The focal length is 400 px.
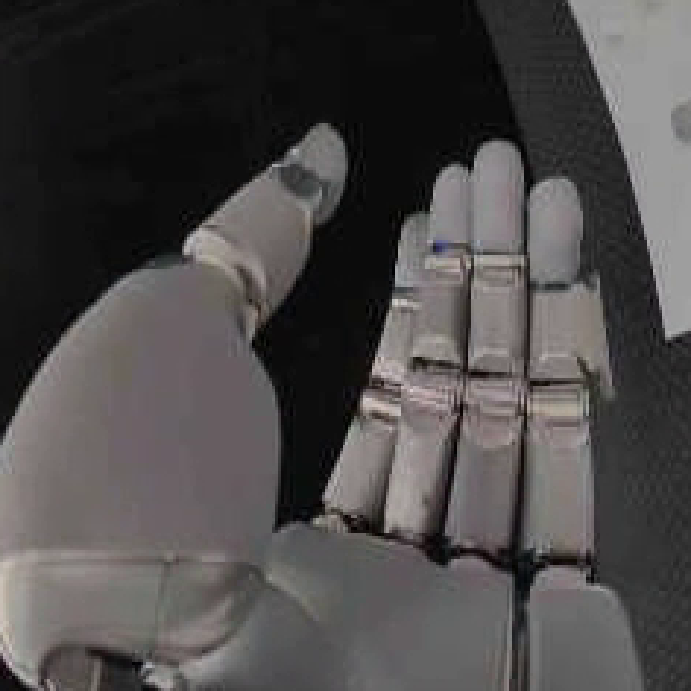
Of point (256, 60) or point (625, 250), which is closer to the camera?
point (625, 250)

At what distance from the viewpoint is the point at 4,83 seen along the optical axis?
872mm

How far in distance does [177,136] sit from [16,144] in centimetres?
54.4

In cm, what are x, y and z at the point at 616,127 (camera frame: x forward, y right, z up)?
(22.1, 18.7, 11.2)

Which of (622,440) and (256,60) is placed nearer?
(622,440)

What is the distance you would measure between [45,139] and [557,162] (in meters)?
1.155

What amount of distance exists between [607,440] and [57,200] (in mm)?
1078

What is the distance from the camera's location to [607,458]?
28.5 centimetres

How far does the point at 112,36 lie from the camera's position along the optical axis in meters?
0.893

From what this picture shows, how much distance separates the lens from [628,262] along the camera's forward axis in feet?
0.792

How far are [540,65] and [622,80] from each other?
5.13 inches

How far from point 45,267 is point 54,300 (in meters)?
0.080

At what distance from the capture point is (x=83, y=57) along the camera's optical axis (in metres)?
0.880

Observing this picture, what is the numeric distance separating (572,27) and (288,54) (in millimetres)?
782

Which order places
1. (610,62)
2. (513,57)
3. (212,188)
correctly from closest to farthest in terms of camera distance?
(610,62), (513,57), (212,188)

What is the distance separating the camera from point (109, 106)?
0.831 m

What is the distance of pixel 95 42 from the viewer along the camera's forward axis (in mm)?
892

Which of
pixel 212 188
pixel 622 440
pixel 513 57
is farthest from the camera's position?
pixel 212 188

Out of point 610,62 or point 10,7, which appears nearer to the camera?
point 610,62

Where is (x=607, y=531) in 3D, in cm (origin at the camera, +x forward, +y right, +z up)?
(28.3, 21.9, -12.6)

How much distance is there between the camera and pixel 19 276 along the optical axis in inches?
28.45

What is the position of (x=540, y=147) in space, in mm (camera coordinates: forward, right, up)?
(348, 195, 150)

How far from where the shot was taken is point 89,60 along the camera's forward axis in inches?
34.48
